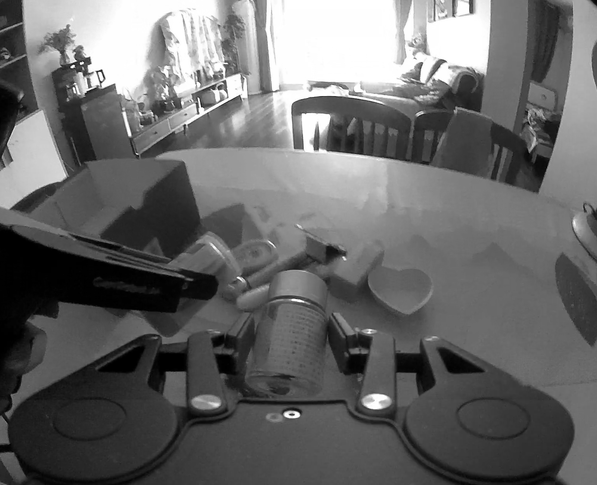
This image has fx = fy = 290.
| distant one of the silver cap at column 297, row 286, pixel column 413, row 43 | pixel column 413, row 43 |
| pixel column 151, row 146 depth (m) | 2.71 |
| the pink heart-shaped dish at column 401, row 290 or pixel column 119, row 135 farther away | pixel column 119, row 135 |
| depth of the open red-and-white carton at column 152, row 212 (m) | 0.34 |
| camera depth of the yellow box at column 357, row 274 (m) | 0.31 |
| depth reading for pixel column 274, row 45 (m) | 4.05 |
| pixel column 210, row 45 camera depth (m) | 3.23 |
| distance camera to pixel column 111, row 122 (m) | 1.89 |
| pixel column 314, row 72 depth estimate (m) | 3.32 |
